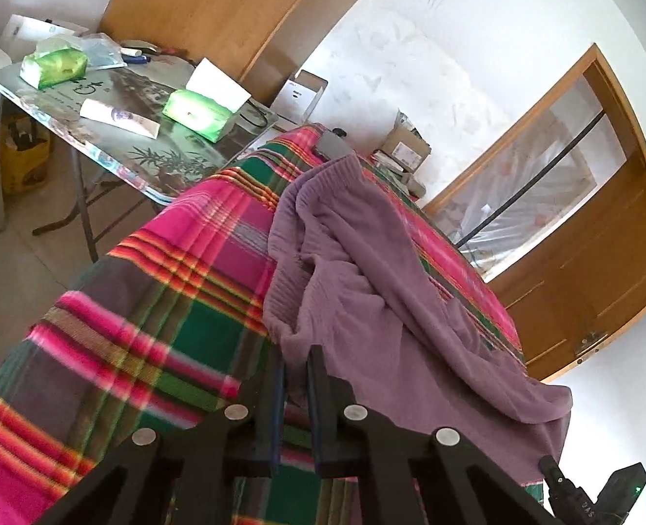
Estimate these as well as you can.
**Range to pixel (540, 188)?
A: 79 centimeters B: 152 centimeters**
B: 152 centimeters

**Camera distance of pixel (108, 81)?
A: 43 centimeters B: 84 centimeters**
A: 43 centimeters

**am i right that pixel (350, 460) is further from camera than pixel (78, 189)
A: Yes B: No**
B: No

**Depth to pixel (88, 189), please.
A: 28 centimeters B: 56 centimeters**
B: 56 centimeters

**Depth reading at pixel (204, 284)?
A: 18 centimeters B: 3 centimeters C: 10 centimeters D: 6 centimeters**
A: 18 centimeters

